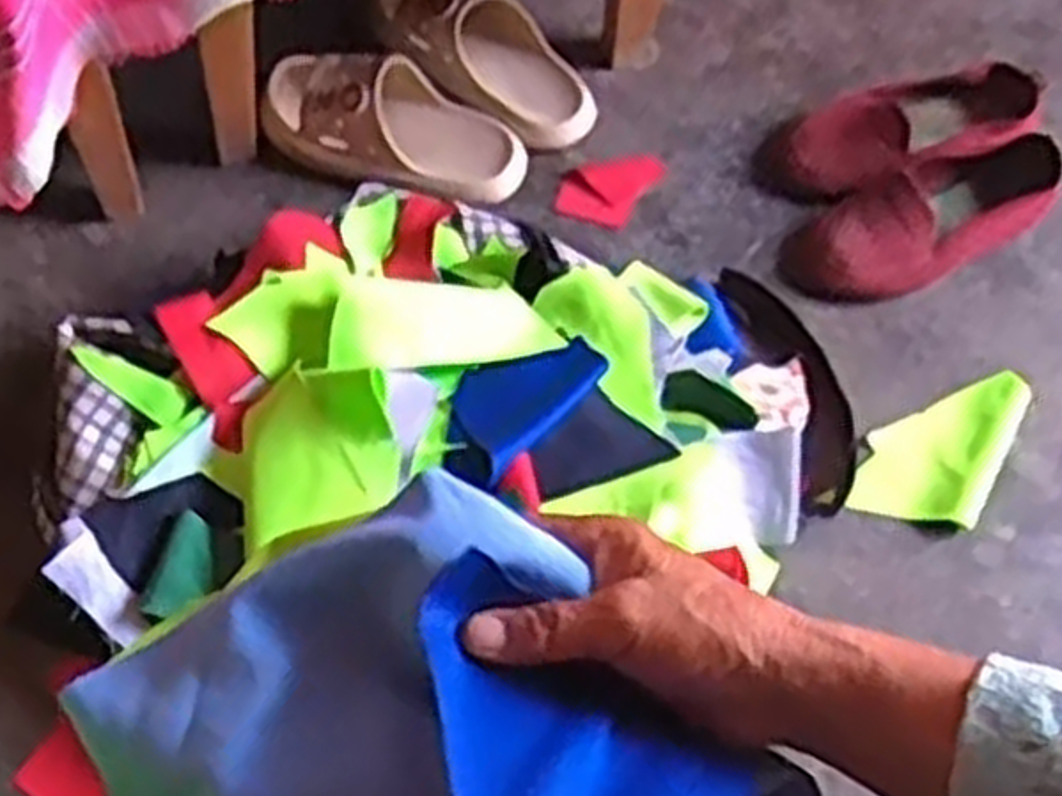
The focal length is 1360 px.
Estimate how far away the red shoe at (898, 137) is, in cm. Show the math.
Edge pixels: (752, 175), (1039, 82)
True span parallel to the image plane ≈ 24.6 cm
Span in the image = √((1039 − 752)² + (175 − 82)²) = 302 px
Depth = focal length × true span / span in the image = 1360 × 24.6 / 302 = 110.8 cm
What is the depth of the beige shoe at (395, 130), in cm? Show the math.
Edge pixels: (260, 100), (528, 152)
True span parallel to the image plane ≈ 22.1 cm
Span in the image = √((528 − 260)² + (152 − 100)²) = 273 px
Depth = focal length × true span / span in the image = 1360 × 22.1 / 273 = 110.1 cm
